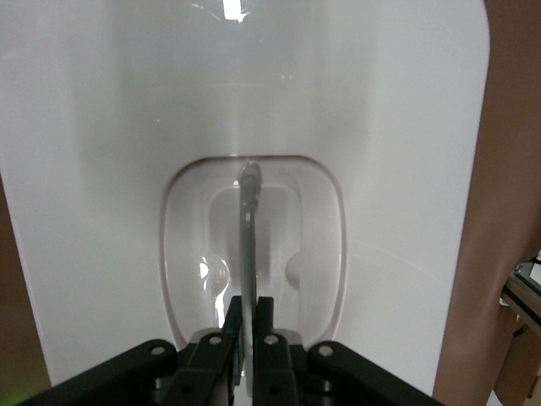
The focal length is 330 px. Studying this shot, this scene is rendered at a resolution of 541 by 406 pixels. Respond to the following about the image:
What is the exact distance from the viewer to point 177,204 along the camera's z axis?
0.215 meters

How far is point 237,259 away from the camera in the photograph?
0.697ft

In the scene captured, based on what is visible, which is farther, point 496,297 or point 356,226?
point 496,297

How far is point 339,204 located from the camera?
0.222 metres

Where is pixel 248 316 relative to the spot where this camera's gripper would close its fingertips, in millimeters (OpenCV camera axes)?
(-1, -12, -16)

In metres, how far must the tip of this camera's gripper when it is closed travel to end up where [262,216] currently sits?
0.071

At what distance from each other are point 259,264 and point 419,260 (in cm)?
12.3

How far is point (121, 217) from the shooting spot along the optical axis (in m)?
0.218

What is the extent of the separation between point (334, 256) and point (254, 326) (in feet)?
0.352

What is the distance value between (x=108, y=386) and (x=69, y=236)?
0.163 meters

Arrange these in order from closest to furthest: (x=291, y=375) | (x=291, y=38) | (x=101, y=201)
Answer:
(x=291, y=375) → (x=291, y=38) → (x=101, y=201)

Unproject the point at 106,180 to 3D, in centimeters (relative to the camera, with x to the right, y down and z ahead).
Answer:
(-10.9, -1.7, 21.3)

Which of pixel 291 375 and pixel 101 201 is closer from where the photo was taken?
pixel 291 375

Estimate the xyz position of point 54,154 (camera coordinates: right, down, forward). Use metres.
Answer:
(-0.140, -0.034, 0.208)

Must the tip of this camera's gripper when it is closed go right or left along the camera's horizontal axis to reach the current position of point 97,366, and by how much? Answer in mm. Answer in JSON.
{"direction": "left", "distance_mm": 45}

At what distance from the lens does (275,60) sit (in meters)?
0.191

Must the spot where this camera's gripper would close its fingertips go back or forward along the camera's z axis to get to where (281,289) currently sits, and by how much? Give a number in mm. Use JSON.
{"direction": "forward", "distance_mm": 58}

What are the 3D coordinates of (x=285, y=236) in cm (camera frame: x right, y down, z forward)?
(0.8, 2.0, 21.7)

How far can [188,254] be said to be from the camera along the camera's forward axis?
0.220 metres

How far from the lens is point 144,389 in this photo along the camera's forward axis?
0.351ft

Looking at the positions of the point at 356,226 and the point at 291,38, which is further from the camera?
the point at 356,226

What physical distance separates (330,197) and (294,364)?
0.129m

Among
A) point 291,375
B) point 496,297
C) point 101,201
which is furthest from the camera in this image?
point 496,297

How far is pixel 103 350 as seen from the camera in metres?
0.238

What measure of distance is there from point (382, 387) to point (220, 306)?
0.145 m

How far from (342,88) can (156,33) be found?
113mm

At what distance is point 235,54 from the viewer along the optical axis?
187 millimetres
